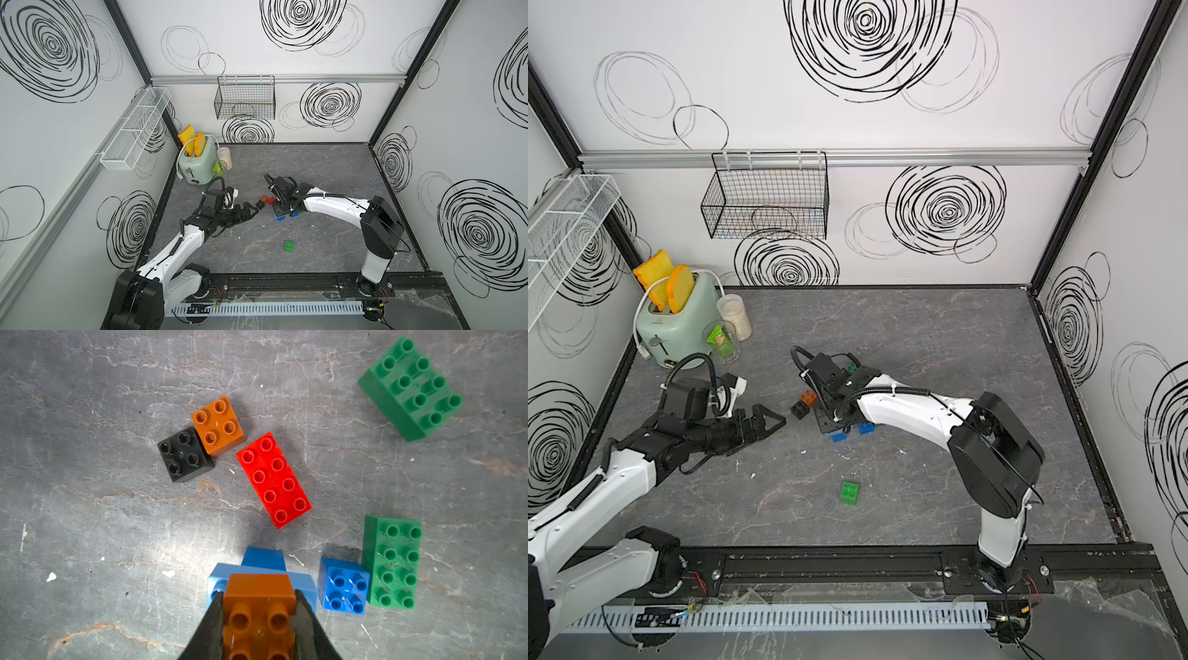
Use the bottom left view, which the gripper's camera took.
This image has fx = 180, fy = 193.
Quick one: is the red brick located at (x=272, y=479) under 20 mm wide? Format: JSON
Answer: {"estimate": false}
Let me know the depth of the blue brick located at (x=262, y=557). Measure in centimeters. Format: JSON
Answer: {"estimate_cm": 14.6}
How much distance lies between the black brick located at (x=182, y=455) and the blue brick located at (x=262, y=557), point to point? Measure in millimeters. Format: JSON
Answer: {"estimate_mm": 96}
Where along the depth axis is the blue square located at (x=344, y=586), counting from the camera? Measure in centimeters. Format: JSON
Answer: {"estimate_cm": 13.7}
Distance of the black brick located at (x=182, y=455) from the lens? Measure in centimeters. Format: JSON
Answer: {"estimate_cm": 14.3}
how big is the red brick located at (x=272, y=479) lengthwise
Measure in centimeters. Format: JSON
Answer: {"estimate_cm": 6.3}
